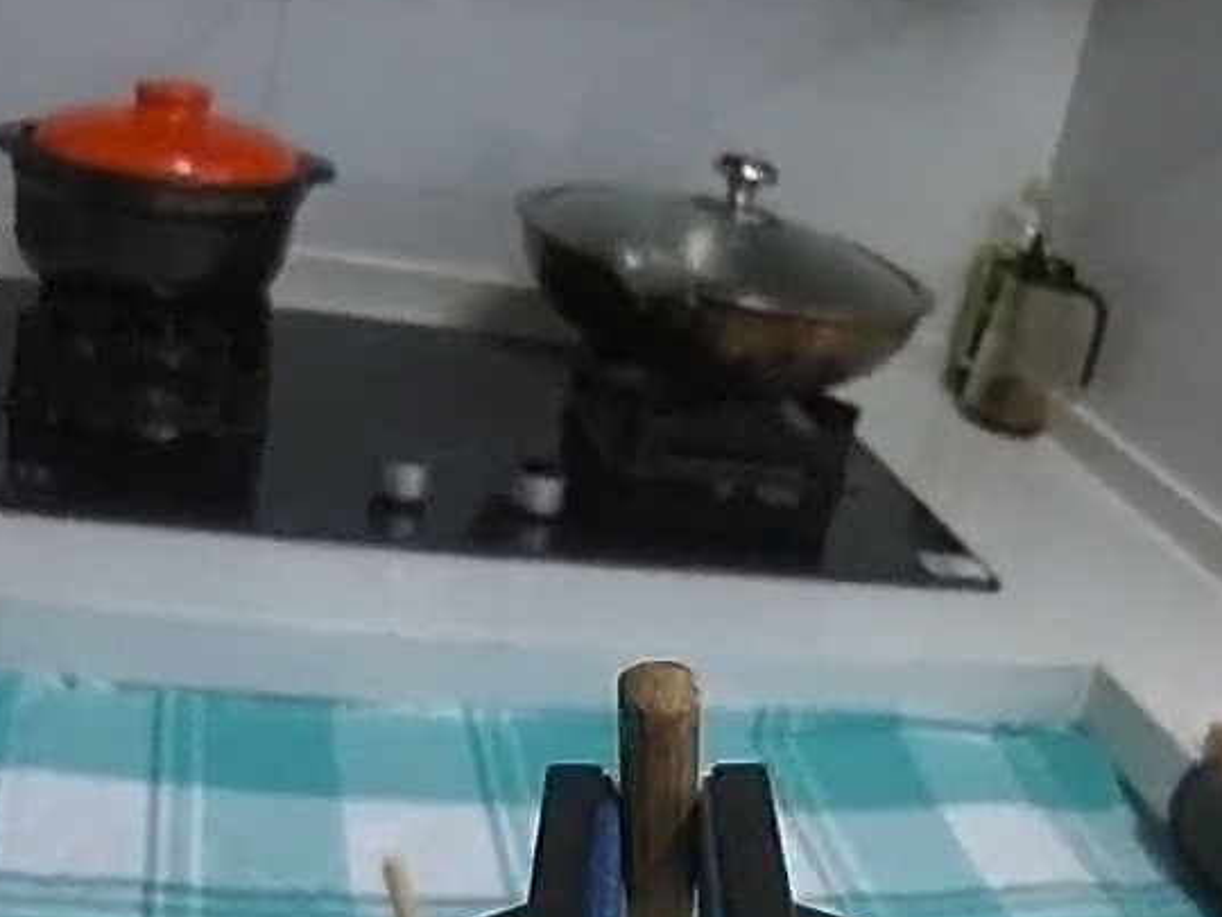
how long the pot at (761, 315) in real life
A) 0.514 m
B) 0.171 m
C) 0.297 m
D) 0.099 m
C)
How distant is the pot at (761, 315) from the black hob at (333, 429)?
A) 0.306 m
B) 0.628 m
A)
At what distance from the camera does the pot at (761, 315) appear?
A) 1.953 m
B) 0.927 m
B)
